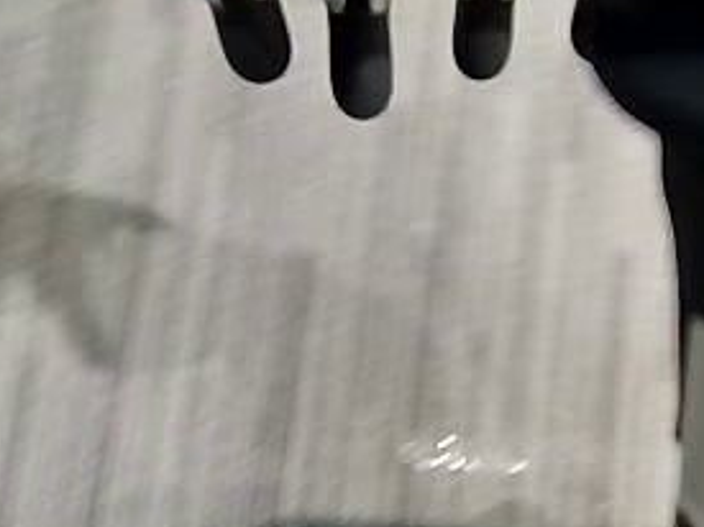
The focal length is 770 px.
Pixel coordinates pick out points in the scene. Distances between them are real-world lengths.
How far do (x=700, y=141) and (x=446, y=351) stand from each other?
546 millimetres

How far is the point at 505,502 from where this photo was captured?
61.3cm

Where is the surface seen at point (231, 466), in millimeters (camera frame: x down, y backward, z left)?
(139, -544, 80)

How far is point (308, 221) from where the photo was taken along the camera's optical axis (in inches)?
22.52

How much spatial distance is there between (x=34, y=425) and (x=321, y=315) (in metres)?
0.196

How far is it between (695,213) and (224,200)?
1.607ft

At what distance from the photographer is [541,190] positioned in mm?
645

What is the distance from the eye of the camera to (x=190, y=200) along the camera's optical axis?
1.789 feet

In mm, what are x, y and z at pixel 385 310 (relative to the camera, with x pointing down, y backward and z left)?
(36, -588, -27)

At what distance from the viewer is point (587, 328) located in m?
0.651

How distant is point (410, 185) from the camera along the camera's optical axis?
1.975 ft

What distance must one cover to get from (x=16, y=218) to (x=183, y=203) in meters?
0.101

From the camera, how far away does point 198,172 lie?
21.59 inches

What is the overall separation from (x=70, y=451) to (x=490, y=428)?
0.305m

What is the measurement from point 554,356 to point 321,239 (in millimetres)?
225

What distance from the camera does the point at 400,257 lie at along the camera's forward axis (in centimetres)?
59.6

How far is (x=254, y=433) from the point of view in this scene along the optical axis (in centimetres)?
55.0

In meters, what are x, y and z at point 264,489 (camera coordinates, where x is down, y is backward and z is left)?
(0.157, -0.551, 0.059)
